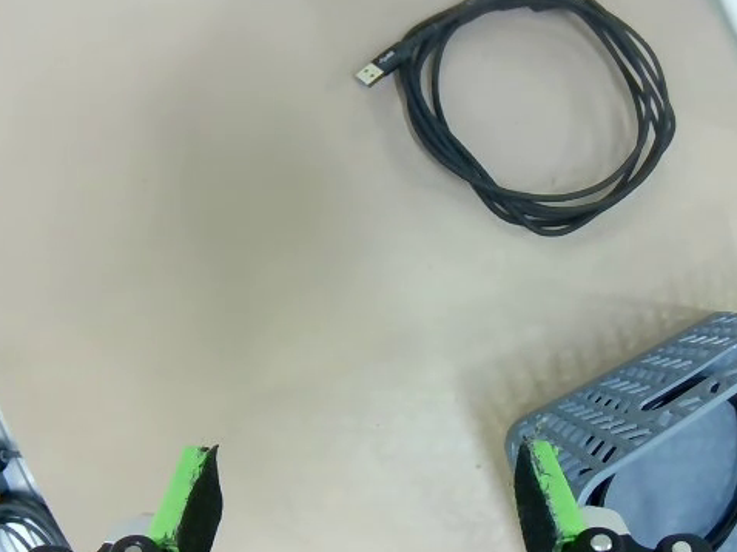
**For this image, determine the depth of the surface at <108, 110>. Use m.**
0.316 m

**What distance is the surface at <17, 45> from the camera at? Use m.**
0.309 m

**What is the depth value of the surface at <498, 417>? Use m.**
0.337 m

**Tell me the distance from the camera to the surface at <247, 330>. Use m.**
0.324 m

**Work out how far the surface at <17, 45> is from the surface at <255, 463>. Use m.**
0.324 m

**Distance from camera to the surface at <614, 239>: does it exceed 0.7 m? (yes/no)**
no

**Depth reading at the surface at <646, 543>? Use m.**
0.342 m

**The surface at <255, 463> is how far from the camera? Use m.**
0.324 m

